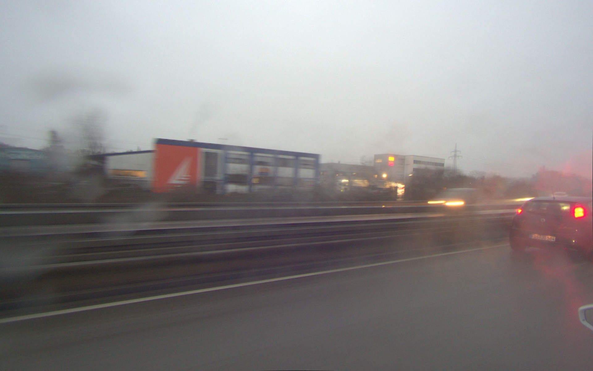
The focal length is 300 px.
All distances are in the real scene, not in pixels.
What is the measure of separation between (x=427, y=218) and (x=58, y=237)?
8.82m

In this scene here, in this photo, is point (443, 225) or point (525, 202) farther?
point (443, 225)

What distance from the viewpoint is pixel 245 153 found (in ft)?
153

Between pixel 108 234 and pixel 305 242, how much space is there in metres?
4.09

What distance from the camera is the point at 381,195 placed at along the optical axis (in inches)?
1062

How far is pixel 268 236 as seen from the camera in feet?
20.3

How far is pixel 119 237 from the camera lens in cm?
492

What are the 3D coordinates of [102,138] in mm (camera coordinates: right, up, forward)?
(-13186, 3197, 20426)

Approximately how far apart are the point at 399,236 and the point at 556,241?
3.43m

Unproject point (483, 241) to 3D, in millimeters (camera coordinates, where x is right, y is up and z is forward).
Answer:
(4246, -1196, 6984)

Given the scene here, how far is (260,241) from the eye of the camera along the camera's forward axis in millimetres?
6021

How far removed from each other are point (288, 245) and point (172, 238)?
2688 mm

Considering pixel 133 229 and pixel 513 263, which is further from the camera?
pixel 513 263

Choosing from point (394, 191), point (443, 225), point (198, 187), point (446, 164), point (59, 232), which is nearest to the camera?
point (59, 232)

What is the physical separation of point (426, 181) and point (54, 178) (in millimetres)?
31541

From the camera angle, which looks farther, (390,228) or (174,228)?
(390,228)

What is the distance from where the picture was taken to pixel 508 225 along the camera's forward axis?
21.6ft

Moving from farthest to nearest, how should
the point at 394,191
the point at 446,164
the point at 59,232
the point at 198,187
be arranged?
the point at 446,164
the point at 394,191
the point at 198,187
the point at 59,232

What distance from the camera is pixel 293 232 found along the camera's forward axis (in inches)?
257

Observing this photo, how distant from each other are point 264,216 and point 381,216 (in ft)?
13.1

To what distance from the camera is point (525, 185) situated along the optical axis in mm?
6455

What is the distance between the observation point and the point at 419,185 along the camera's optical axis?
3047 cm

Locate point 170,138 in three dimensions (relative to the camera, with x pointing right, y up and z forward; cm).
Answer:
(-1748, 645, 4151)
